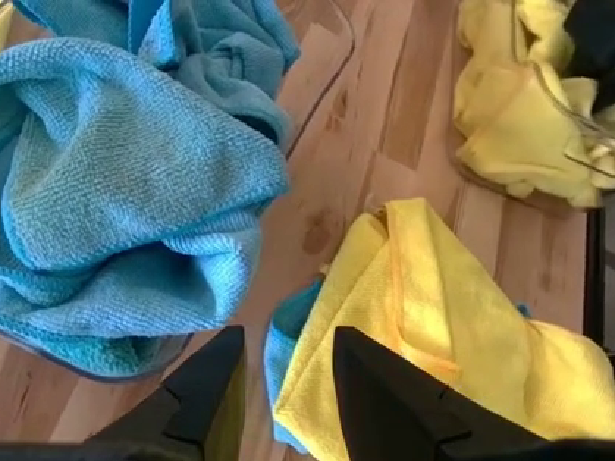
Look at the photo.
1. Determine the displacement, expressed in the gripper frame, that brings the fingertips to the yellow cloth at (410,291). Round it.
9 cm right, 7 cm down, 20 cm forward
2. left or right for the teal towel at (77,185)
left
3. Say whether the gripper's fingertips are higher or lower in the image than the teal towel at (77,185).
lower
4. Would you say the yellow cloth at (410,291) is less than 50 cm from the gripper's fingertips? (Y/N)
Y
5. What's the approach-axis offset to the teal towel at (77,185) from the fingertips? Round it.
about 8 cm
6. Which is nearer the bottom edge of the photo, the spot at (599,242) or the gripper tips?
the gripper tips
